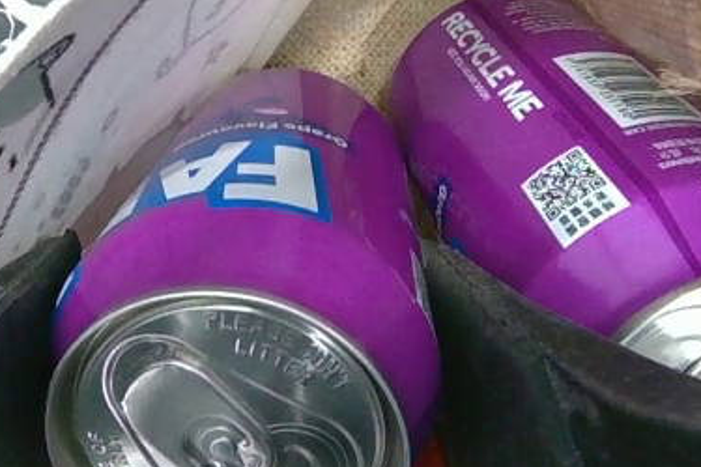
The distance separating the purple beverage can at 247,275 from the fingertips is 1.9 inches.
